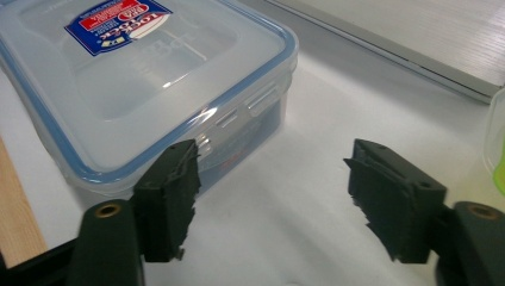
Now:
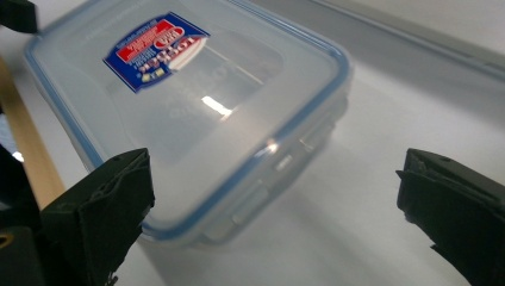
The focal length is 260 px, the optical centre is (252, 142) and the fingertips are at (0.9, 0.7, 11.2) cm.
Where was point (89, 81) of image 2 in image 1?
[48, 45]
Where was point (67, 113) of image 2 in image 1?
[18, 71]
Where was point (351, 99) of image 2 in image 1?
[298, 79]
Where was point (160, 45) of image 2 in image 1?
[123, 18]
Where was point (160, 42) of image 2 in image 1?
[124, 15]
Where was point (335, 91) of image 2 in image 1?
[280, 62]
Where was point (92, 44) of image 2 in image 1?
[54, 14]
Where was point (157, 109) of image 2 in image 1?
[112, 71]
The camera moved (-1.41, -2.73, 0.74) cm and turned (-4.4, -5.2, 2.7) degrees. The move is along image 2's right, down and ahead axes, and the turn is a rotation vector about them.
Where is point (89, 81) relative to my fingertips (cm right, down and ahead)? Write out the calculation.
Same point in image 1: (48, 45)
Lens distortion: small
Without the rotation = (48, 45) rotated by (4.4, 5.2, -2.7) degrees = (74, 38)
Disparity in y = 38 - 81 = -43 px
Pixels from centre = 38 - 142 = -104 px
Depth = (focal length * move down - pixels from centre * move ahead) / disparity = (260 * (-2.73) - (-104) * 0.74) / (-43) = (-709.8 - (-76.96)) / (-43) = -632.84 / (-43) = 14.7 cm
Right of the camera = (x - centre x) * depth / focal length = (89 - 252) * 14.7 / 260 = -9.2 cm
Down from the camera = (y - centre y) * depth / focal length = (81 - 142) * 14.7 / 260 = -3.4 cm
From the fingertips = (right, down, depth) - fingertips = (-9.2, -3.4, 14.7) - (0.9, 0.7, 11.2) = (-10.1, -4.1, 3.5) cm
Between the fingers? no
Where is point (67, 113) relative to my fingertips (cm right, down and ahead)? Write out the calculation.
Same point in image 1: (18, 71)
Lens distortion: small
Without the rotation = (18, 71) rotated by (4.4, 5.2, -2.7) degrees = (50, 65)
Disparity in y = 65 - 113 = -48 px
Pixels from centre = 65 - 142 = -77 px
Depth = (focal length * move down - pixels from centre * move ahead) / disparity = (260 * (-2.73) - (-77) * 0.74) / (-48) = (-709.8 - (-56.98)) / (-48) = -652.82 / (-48) = 13.6 cm
Right of the camera = (x - centre x) * depth / focal length = (67 - 252) * 13.6 / 260 = -9.7 cm
Down from the camera = (y - centre y) * depth / focal length = (113 - 142) * 13.6 / 260 = -1.5 cm
From the fingertips = (right, down, depth) - fingertips = (-9.7, -1.5, 13.6) - (0.9, 0.7, 11.2) = (-10.6, -2.2, 2.4) cm
Between the fingers? no
